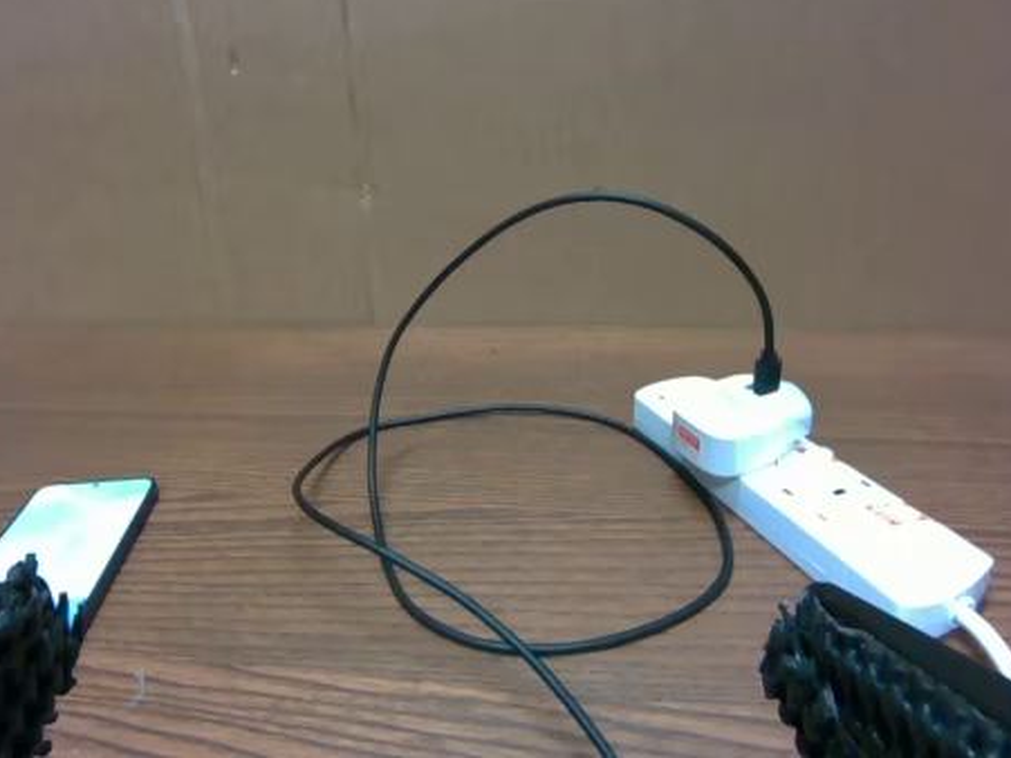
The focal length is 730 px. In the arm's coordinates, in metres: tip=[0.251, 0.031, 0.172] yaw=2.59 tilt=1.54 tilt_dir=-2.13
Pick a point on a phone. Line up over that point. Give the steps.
Phone: at (79, 521)
Where the gripper would land: below the picture
Gap right in the picture ~ -0.214 m
Gap up in the picture ~ 0.255 m
Picture right, in the arm's axes = (cos(yaw), sin(yaw)) = (cos(2.59), sin(2.59)) = (-0.852, 0.524)
Picture up, in the arm's axes = (-sin(yaw), cos(yaw)) = (-0.524, -0.852)
Move = gap right * picture right + gap up * picture up = -0.214 * (-0.852, 0.524) + 0.255 * (-0.524, -0.852) = (0.049, -0.329) m
Target = tip + move = (0.251, 0.031) + (0.049, -0.329) = (0.300, -0.298) m
Length of the move = sqrt(0.049**2 + (-0.329)**2) = 0.333 m
Lined up before the move (within 0.02 m)? 0.333 >= 0.02, so no
